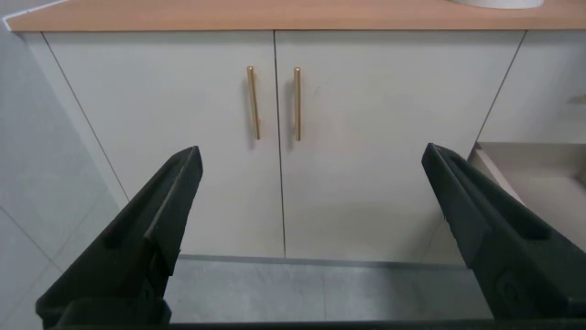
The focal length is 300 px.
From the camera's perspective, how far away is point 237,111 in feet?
1.948

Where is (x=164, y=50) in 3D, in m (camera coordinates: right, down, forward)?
(-0.222, -0.201, 0.516)

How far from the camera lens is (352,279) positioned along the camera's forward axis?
3.238ft

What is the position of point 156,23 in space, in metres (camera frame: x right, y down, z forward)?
(-0.221, -0.231, 0.480)

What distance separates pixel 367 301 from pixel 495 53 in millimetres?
761

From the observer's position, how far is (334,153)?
659 millimetres

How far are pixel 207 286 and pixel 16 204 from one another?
59.8cm

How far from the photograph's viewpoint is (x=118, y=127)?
2.056 feet

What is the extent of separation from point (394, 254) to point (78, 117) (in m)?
0.890

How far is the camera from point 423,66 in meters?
0.521

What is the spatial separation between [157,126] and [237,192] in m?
0.241

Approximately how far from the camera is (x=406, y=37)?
48.9 cm

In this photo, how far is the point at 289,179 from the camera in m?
0.716

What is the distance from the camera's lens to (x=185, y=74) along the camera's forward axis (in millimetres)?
544

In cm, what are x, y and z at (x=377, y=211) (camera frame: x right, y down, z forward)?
(22.3, 11.6, 78.3)

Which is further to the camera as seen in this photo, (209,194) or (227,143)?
(209,194)

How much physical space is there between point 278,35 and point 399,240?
2.159ft

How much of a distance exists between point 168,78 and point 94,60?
0.431 feet

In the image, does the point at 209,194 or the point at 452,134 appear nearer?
the point at 452,134

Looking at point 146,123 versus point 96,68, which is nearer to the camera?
point 96,68

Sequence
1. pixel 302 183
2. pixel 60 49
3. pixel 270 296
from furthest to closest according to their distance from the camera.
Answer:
pixel 270 296 → pixel 302 183 → pixel 60 49

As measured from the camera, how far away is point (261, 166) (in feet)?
2.267

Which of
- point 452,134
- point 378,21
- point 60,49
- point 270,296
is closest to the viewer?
point 378,21
